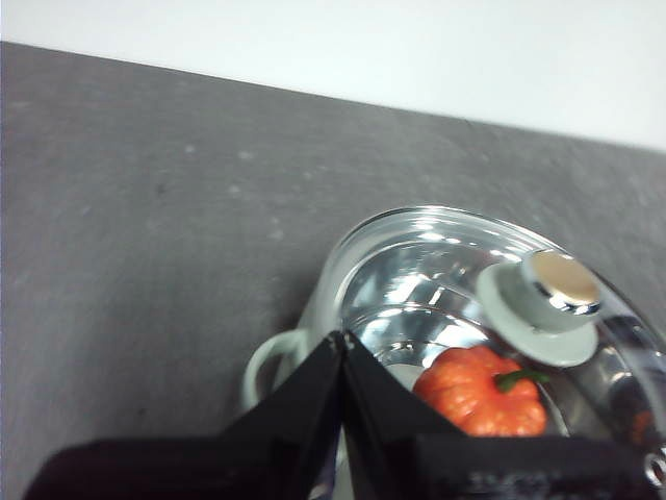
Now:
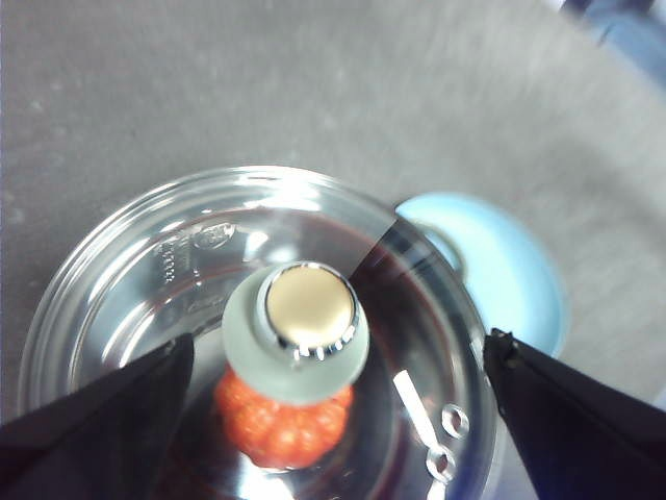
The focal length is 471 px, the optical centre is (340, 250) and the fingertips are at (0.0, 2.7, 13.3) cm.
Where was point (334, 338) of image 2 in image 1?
[584, 304]
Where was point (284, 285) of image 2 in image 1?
[545, 259]
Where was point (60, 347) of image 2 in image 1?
[337, 279]
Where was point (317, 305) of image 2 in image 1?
[571, 279]
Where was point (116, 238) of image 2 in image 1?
[386, 225]
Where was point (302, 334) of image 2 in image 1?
[558, 292]
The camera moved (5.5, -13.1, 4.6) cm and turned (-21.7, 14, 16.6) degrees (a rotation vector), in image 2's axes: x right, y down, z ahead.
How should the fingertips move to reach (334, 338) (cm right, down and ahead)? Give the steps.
Same point in image 1: (584, 304)
Lens distortion: small
Without the rotation = (584, 304) rotated by (21.7, -14, -16.6) degrees = (441, 73)
Disparity in y = 73 - 338 = -265 px
Pixels from centre = 73 - 250 = -177 px
Depth = (focal length × move down - pixels from centre × move ahead) / disparity = (471 × (-13.1) - (-177) × 4.6) / (-265) = (-6170.1 - (-814.2)) / (-265) = -5355.9 / (-265) = 20.2 cm
Right of the camera = (x - centre x) × depth / focal length = (334 - 340) × 20.2 / 471 = -0.3 cm
Down from the camera = (y - centre y) × depth / focal length = (338 - 250) × 20.2 / 471 = 3.8 cm
Offset = (right, down, depth) - fingertips = (-0.3, 3.8, 20.2) - (0.0, 2.7, 13.3) = (-0.3, 1.1, 6.9) cm
Between the fingers? no
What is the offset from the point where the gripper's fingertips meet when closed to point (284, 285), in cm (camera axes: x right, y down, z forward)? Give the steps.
Same point in image 1: (545, 259)
Lens distortion: small
Without the rotation = (545, 259) rotated by (21.7, -14, -16.6) degrees = (399, 36)
Disparity in y = 36 - 285 = -249 px
Pixels from centre = 36 - 250 = -214 px
Depth = (focal length × move down - pixels from centre × move ahead) / disparity = (471 × (-13.1) - (-214) × 4.6) / (-249) = (-6170.1 - (-984.4)) / (-249) = -5185.7 / (-249) = 20.8 cm
Right of the camera = (x - centre x) × depth / focal length = (284 - 340) × 20.8 / 471 = -2.5 cm
Down from the camera = (y - centre y) × depth / focal length = (285 - 250) × 20.8 / 471 = 1.5 cm
Offset = (right, down, depth) - fingertips = (-2.5, 1.5, 20.8) - (0.0, 2.7, 13.3) = (-2.5, -1.2, 7.5) cm
Between the fingers? no
